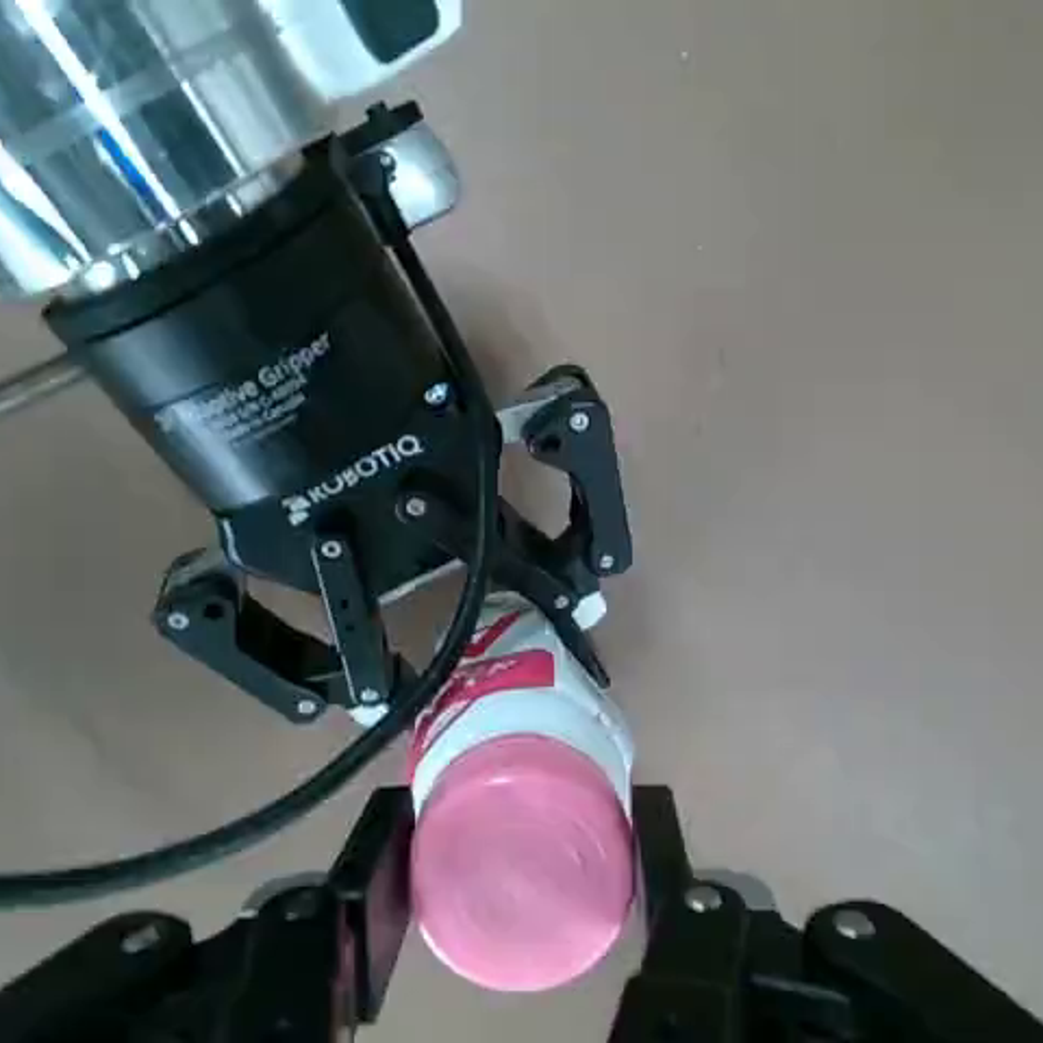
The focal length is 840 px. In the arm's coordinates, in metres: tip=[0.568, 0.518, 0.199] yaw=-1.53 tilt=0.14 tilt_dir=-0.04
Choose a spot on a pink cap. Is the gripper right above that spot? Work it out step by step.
Pink cap: at (516, 859)
Where the gripper would land: (528, 820)
Offset right in the picture ≈ -0.001 m
Offset up in the picture ≈ 0.001 m
Picture right, in the arm's axes = (cos(yaw), sin(yaw)) = (cos(-1.53), sin(-1.53)) = (0.041, -0.999)
Picture up, in the arm's axes = (-sin(yaw), cos(yaw)) = (0.999, 0.041)
Move = offset right · picture right + offset up · picture up = -0.001 · (0.041, -0.999) + 0.001 · (0.999, 0.041) = (0.001, 0.001) m
New position = tip + move = (0.568, 0.518) + (0.001, 0.001) = (0.569, 0.519) m
Distance to move = √(0.001² + 0.001²) = 0.001 m
Lined up (within 0.02 m)? 0.001 < 0.02, so yes
